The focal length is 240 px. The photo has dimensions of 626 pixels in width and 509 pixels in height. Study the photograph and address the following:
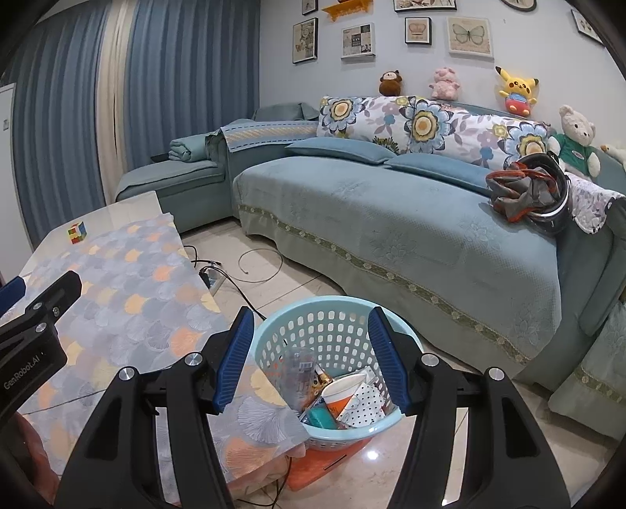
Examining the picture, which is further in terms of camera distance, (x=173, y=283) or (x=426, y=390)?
(x=173, y=283)

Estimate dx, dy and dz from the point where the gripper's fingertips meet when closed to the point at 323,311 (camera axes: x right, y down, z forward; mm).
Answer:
(18, 71, 323)

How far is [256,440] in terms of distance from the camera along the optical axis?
16.8 centimetres

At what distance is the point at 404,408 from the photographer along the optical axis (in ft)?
0.21

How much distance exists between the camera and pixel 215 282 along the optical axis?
976mm

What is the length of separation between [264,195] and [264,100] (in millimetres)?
1830

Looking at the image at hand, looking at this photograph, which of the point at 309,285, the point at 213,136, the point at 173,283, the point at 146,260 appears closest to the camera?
the point at 173,283

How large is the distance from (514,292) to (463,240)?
0.636 feet

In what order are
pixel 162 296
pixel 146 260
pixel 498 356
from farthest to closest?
pixel 498 356, pixel 146 260, pixel 162 296

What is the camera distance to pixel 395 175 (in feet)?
2.81

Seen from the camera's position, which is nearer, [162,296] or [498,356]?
[162,296]

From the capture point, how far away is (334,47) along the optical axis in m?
1.40

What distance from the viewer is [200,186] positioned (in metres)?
1.33

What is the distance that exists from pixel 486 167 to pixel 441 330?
2.338 ft

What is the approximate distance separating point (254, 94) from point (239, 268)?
7.219 feet

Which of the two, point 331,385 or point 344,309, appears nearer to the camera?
point 331,385

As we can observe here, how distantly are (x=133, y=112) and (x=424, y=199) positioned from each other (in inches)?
96.57

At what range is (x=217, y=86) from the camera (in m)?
1.91

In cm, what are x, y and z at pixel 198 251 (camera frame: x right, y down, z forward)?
(-64.7, -2.0, 125.7)

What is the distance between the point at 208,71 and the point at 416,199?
2.47 meters

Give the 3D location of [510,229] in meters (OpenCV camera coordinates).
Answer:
(0.543, -0.069, 0.498)

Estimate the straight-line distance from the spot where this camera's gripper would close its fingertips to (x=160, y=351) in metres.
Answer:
0.24

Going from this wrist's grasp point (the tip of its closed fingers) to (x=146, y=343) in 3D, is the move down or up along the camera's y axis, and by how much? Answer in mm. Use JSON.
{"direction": "down", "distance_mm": 81}

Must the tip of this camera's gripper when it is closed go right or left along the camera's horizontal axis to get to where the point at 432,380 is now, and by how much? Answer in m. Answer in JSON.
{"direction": "right", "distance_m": 0.039}

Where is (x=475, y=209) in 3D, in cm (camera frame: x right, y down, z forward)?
(49.4, -13.8, 60.8)

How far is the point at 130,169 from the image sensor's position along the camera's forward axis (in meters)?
1.69

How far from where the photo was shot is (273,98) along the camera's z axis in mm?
2123
